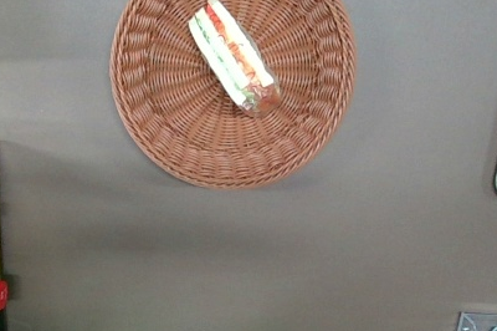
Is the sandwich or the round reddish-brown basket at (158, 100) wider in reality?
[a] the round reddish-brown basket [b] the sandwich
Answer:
[a]
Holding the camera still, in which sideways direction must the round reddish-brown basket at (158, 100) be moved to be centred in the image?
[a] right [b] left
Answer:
[a]
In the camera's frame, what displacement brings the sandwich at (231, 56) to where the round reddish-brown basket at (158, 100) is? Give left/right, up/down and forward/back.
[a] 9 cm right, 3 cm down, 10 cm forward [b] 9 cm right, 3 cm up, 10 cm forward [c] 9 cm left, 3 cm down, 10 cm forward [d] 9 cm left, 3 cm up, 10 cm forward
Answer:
[c]
